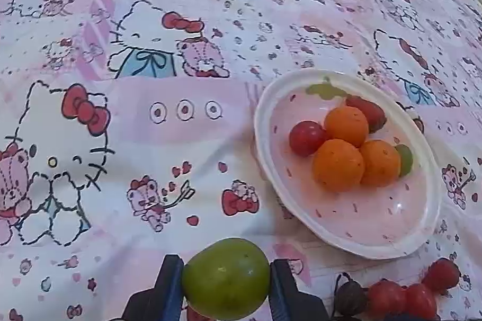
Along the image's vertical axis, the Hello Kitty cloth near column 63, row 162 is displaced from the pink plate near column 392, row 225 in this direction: up.
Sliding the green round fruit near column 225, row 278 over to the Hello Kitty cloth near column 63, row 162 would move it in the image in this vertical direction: up.
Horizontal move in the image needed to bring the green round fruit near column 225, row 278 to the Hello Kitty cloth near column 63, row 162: left.
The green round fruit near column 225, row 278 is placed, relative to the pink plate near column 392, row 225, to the left in this shot.
